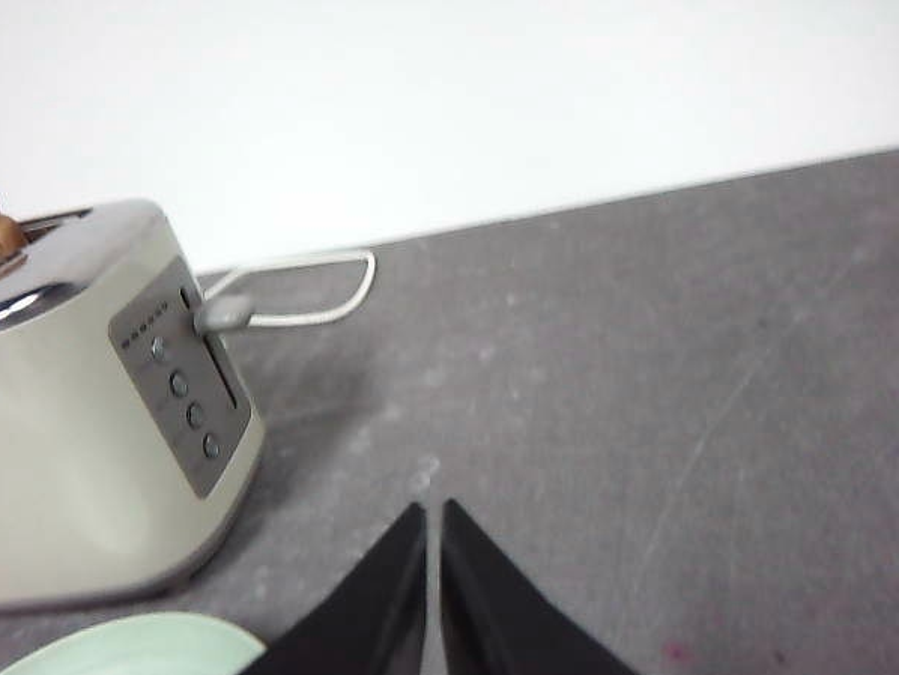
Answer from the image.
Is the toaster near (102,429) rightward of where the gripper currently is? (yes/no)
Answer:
No
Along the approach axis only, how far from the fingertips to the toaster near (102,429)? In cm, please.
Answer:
Roughly 17.3 centimeters ahead of the tips.
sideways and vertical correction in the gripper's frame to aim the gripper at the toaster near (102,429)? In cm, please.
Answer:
It's 14.9 centimeters to the left and 7.0 centimeters down in the gripper's frame.
